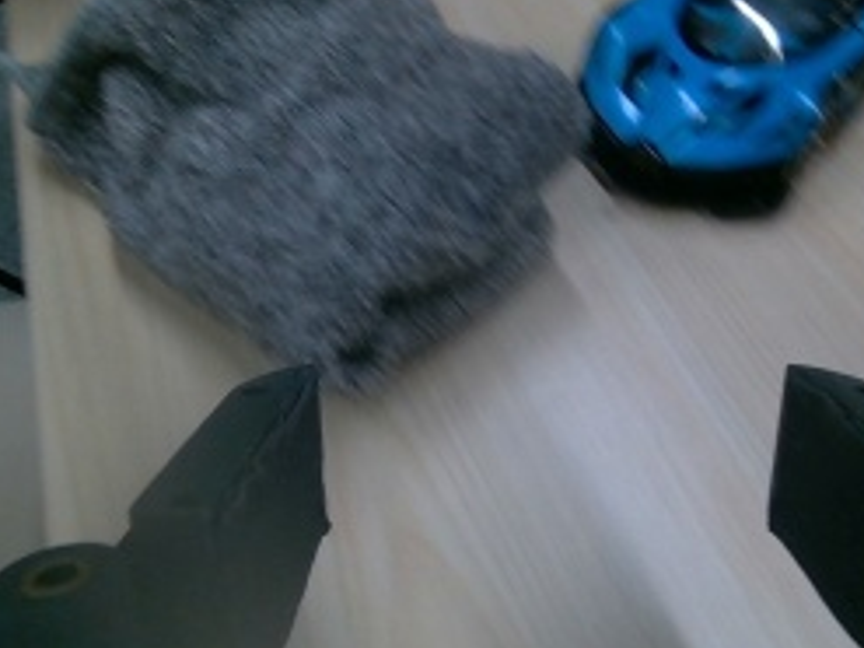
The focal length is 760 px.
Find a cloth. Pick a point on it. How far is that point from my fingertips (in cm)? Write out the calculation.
Where the fingertips would meet: at (541, 415), depth: about 11.2 cm
Cloth: at (299, 162), depth: about 18.0 cm
Ahead = object depth - fingertip depth = 18.0 - 11.2 = 6.8 cm
Right of the fingertips: about -5.2 cm
Down from the fingertips: about -5.6 cm
Straight-line distance = sqrt(ahead^2 + right^2 + down^2) = sqrt(6.8^2 + (-5.2)^2 + (-5.6)^2) = 10.2 cm
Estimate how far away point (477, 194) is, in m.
0.17
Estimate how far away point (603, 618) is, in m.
0.15
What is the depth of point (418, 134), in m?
0.18
